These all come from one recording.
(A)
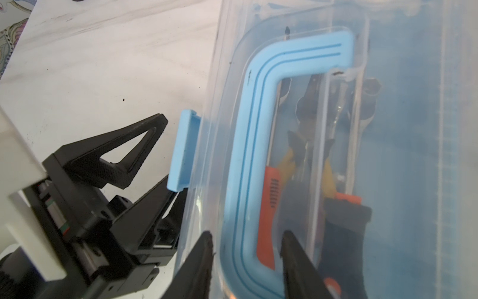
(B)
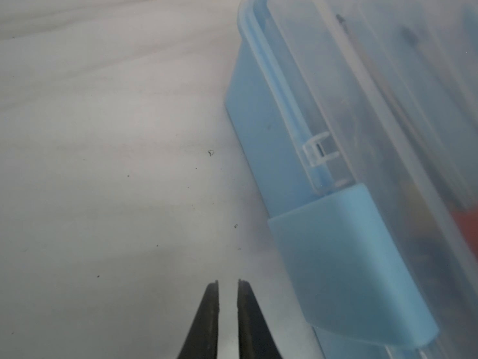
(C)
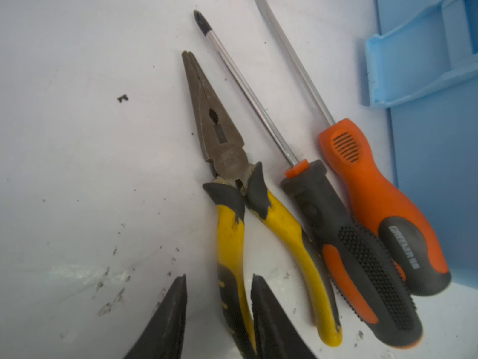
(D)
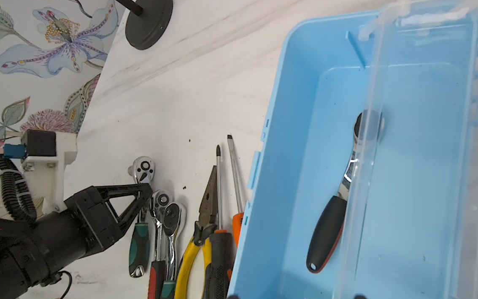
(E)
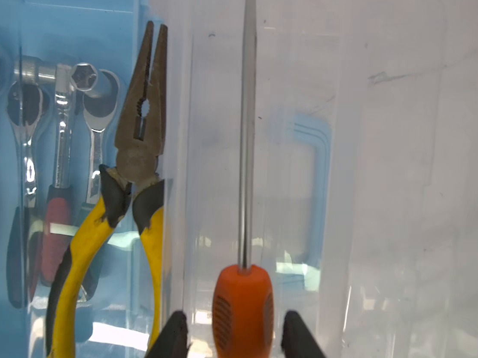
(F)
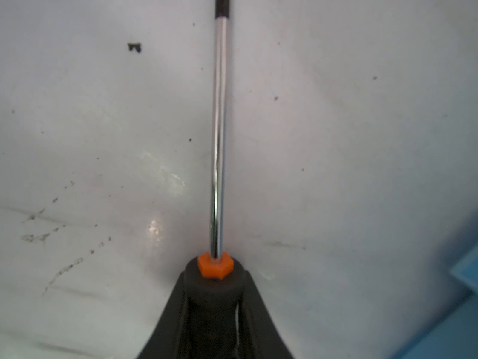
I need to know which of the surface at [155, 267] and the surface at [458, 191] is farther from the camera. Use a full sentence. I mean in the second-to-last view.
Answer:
When the surface at [155, 267] and the surface at [458, 191] are compared by camera distance, the farther is the surface at [458, 191].
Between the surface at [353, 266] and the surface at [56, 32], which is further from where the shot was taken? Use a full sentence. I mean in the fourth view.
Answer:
Of the surface at [56, 32] and the surface at [353, 266], the one with the larger depth is the surface at [56, 32].
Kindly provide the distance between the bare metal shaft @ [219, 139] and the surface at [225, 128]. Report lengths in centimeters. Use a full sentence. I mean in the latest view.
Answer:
Between the bare metal shaft @ [219, 139] and the surface at [225, 128], the distance is 0.5 cm.
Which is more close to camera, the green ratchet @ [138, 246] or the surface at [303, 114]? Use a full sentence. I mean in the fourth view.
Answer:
Measured from the camera, the closer of the green ratchet @ [138, 246] and the surface at [303, 114] is the surface at [303, 114].
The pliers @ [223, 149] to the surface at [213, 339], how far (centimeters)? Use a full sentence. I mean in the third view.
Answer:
Between the pliers @ [223, 149] and the surface at [213, 339], the distance is 9.0 cm.
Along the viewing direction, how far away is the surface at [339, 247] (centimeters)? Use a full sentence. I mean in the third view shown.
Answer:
Relative to the camera, the surface at [339, 247] sits at a depth of 10.7 cm.
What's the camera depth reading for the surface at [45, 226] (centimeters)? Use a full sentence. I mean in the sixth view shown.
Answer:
Looking through the camera, the surface at [45, 226] is about 8.3 cm away.
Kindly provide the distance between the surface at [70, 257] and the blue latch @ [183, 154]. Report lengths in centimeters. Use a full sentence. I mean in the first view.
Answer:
Measured point to point, the surface at [70, 257] and the blue latch @ [183, 154] are 8.3 cm apart.
